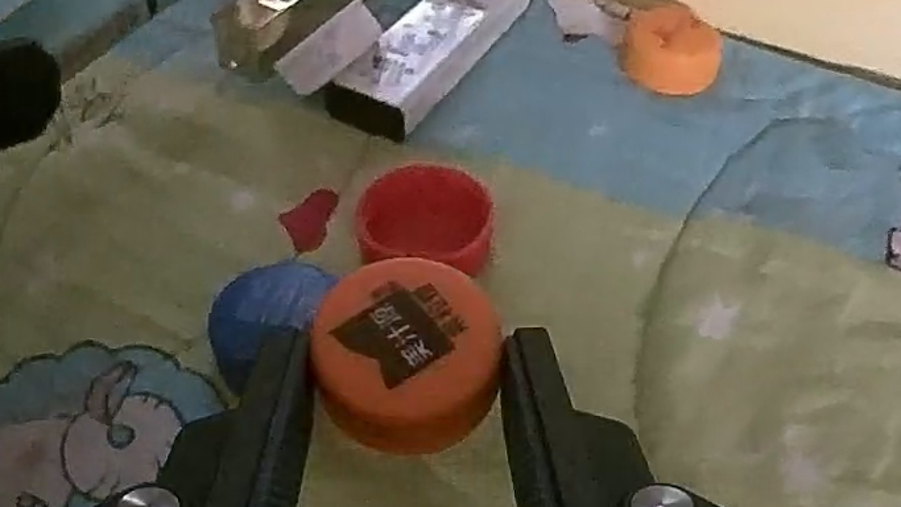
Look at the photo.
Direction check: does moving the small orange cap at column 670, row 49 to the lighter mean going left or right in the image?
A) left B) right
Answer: A
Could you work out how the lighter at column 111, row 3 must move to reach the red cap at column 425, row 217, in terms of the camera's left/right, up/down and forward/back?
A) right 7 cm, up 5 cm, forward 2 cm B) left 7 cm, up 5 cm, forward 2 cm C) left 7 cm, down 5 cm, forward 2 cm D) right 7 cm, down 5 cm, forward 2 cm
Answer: D
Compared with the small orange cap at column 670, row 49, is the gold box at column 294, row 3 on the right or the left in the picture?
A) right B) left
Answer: B
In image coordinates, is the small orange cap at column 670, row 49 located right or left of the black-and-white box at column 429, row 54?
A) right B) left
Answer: A
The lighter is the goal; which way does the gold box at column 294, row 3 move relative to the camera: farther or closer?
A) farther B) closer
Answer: B
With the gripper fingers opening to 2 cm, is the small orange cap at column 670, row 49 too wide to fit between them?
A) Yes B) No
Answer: A
